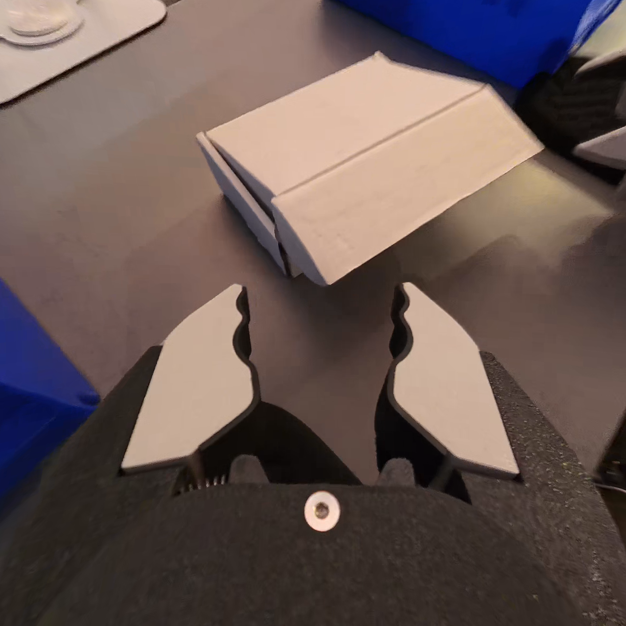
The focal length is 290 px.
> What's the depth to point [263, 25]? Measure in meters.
That's 0.326 m.
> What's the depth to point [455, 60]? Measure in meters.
That's 0.299 m.
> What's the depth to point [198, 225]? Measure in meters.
That's 0.239 m.
